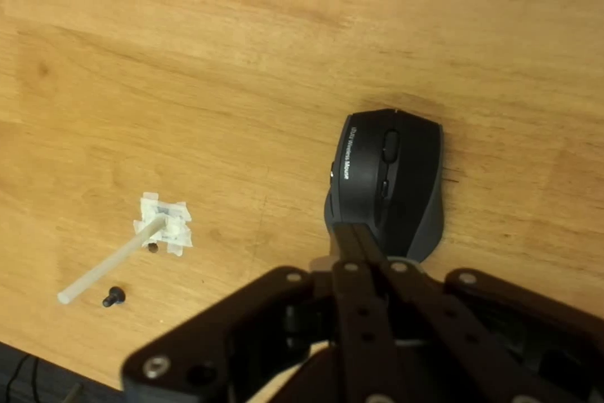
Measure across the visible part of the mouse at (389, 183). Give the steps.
Actual span ≈ 6.3 cm
Edge pixels: (331, 173), (442, 192)
Span in the image = √((442 - 331)² + (192 - 173)²) = 113 px
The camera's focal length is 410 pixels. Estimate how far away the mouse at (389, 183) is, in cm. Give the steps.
Depth = focal length × actual span / span in the image = 410 × 6.3 / 113 = 22.9 cm
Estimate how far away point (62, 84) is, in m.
0.30
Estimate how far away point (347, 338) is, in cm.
8.8
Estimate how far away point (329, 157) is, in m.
0.27
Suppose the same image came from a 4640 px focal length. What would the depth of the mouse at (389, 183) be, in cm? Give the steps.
Depth = focal length × actual span / span in the image = 4640 × 6.3 / 113 = 258.7 cm
